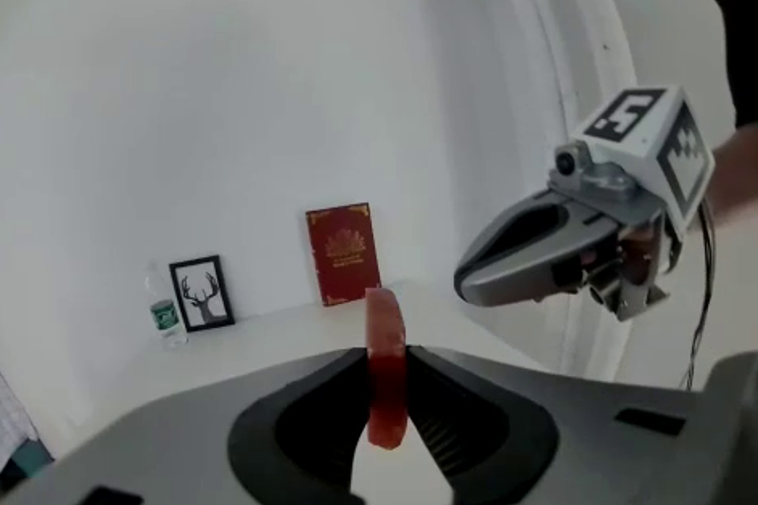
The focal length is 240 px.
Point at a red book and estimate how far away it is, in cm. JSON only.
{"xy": [340, 256], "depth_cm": 65.7}
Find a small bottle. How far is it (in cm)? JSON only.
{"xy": [164, 314], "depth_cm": 45.7}
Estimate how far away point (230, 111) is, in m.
0.578
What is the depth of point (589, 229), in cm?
12.2
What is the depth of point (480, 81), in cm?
80.3
